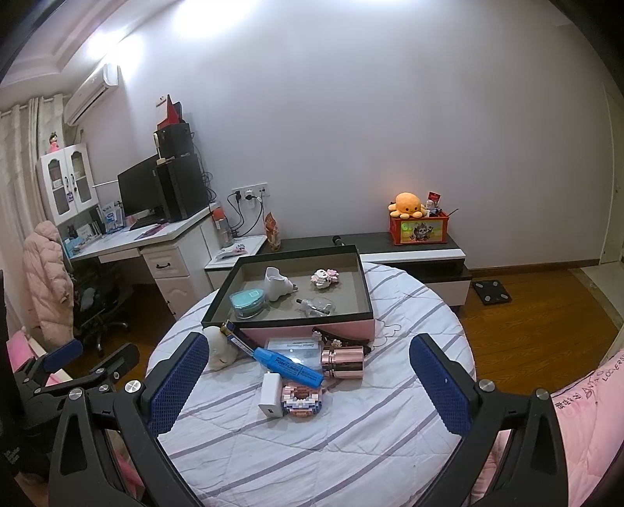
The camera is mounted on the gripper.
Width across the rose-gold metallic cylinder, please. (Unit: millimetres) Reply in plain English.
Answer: 54 millimeters wide.
